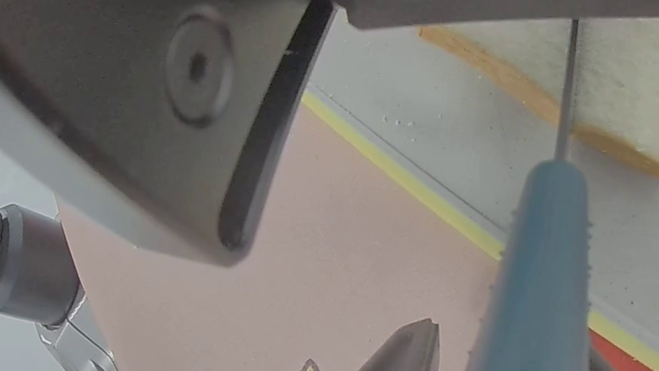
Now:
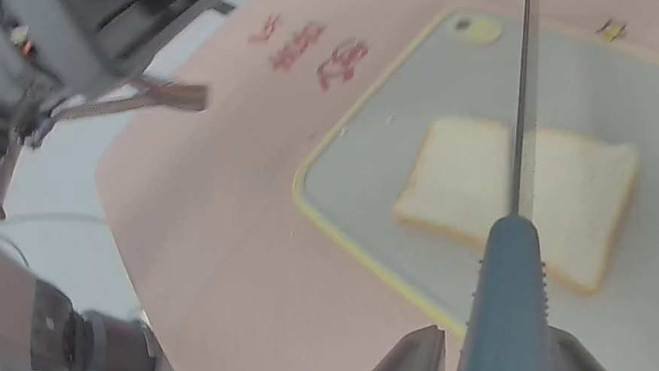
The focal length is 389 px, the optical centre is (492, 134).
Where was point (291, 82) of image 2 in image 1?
out of view
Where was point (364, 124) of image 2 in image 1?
out of view
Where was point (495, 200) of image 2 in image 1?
[534, 59]
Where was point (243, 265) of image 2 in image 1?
hidden
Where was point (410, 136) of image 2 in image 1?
out of view
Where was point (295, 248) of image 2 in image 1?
hidden
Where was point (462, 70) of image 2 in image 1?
out of view
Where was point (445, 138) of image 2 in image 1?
out of view
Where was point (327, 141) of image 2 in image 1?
out of view
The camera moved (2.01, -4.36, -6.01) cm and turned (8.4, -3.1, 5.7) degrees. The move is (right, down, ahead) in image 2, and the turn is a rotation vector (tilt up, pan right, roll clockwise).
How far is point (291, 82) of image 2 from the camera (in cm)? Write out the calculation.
Match in image 1: out of view, so can't triangulate
Depth ≈ 30.4 cm
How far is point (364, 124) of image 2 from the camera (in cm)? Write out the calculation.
Match in image 1: out of view, so can't triangulate
Depth ≈ 25.6 cm
